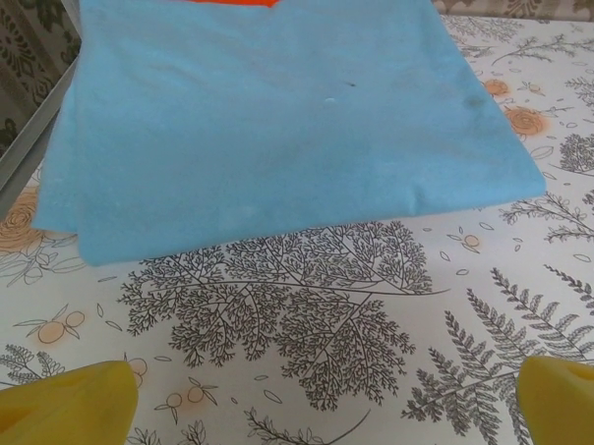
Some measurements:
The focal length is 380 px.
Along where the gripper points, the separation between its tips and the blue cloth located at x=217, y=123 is 14 cm.
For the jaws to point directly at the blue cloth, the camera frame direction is up.
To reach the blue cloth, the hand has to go left.
